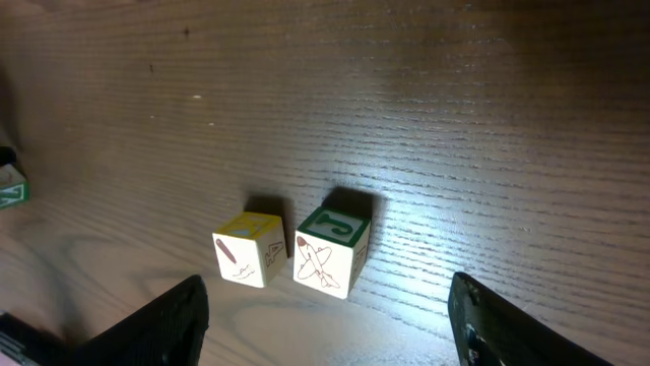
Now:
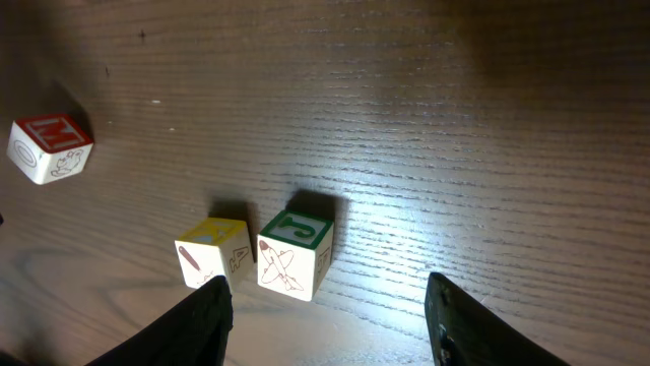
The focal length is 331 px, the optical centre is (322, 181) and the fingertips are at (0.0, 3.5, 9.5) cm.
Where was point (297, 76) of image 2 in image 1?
[338, 73]
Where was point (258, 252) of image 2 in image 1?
[295, 248]
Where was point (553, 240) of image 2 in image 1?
[607, 248]
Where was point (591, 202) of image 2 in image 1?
out of view
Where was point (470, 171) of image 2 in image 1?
[518, 172]
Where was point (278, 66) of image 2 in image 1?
[320, 62]
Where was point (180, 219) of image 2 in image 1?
[216, 212]
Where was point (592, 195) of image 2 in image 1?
out of view
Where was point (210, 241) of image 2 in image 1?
[247, 235]
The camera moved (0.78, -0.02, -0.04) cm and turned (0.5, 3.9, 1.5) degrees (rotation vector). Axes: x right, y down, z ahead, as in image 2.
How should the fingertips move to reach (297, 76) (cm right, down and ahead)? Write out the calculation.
Same point in image 1: (338, 73)
Lens distortion: small
With the camera's turn undone = (338, 73) rotated by (-0.5, -3.9, -1.5) degrees = (313, 76)
Disparity in x = 313 - 297 = 16 px
Pixels from centre = 313 - 322 = -9 px
Depth = (focal length * move right - pixels from centre * move ahead) / disparity = (331 * 0.78 - (-9) * (-0.04)) / 16 = (258.18 - 0.36) / 16 = 257.82 / 16 = 16.1 cm
Right of the camera = (x - centre x) * depth / focal length = (297 - 322) * 16.1 / 331 = -1.2 cm
Down from the camera = (y - centre y) * depth / focal length = (76 - 181) * 16.1 / 331 = -5.1 cm
From the fingertips = (right, down, depth) - fingertips = (-1.2, -5.1, 16.1) - (0.0, 3.5, 9.5) = (-1.2, -8.6, 6.6) cm
Between the fingers? no
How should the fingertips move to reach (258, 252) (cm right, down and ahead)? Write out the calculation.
Same point in image 1: (295, 248)
Lens distortion: small
With the camera's turn undone = (295, 248) rotated by (-0.5, -3.9, -1.5) degrees = (274, 253)
Disparity in x = 274 - 258 = 16 px
Pixels from centre = 274 - 322 = -48 px
Depth = (focal length * move right - pixels from centre * move ahead) / disparity = (331 * 0.78 - (-48) * (-0.04)) / 16 = (258.18 - 1.92) / 16 = 256.26 / 16 = 16.0 cm
Right of the camera = (x - centre x) * depth / focal length = (258 - 322) * 16.0 / 331 = -3.1 cm
Down from the camera = (y - centre y) * depth / focal length = (252 - 181) * 16.0 / 331 = 3.4 cm
From the fingertips = (right, down, depth) - fingertips = (-3.1, 3.4, 16.0) - (0.0, 3.5, 9.5) = (-3.1, -0.1, 6.5) cm
Between the fingers? no
